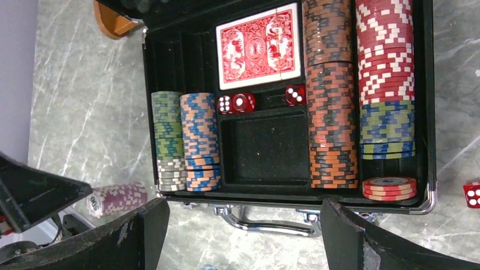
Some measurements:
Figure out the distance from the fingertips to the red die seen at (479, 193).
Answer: 18.5 cm
